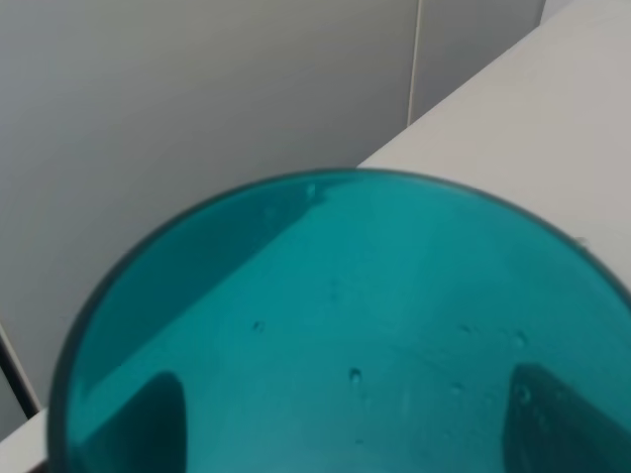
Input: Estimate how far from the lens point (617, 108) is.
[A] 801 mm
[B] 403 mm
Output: B
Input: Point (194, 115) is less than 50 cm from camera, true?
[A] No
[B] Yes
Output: B
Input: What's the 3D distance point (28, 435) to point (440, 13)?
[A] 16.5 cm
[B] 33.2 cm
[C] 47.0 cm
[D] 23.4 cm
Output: C
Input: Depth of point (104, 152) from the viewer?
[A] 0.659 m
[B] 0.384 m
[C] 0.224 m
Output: B
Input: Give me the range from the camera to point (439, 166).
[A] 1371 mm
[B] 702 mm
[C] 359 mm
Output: C
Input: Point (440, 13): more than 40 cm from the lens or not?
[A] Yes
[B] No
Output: A
